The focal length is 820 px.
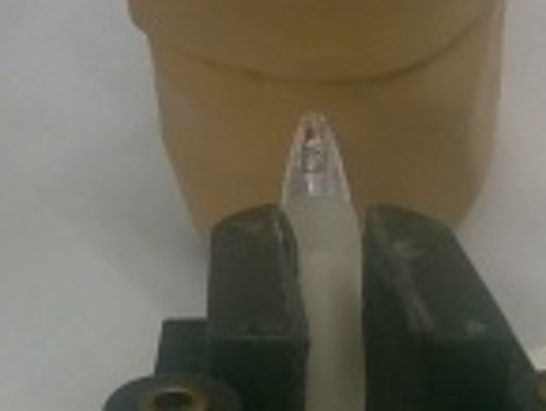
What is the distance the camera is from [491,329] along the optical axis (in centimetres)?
7.3

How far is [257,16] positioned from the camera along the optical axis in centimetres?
12.7

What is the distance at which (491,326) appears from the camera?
7.3cm

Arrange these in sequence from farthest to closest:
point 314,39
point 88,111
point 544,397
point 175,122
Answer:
point 88,111
point 175,122
point 314,39
point 544,397

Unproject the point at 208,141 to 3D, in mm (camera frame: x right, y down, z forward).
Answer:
(-12, -12, 154)

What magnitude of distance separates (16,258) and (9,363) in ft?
0.096

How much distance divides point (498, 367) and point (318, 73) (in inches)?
2.83

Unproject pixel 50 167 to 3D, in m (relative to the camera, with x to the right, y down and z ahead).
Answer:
(-0.057, -0.009, 0.212)

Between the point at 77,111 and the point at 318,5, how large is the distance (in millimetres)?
118

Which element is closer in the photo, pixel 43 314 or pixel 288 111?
pixel 288 111

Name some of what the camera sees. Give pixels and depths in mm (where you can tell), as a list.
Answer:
- clear pen (325, 326)
- pouch (325, 1): 123 mm

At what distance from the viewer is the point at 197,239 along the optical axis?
191 mm

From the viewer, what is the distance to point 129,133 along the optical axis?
0.218 meters

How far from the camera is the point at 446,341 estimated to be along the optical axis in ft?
0.233

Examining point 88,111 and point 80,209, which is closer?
point 80,209

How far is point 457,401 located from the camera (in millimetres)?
72

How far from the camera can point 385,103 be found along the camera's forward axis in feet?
0.457

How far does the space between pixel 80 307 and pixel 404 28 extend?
0.317ft
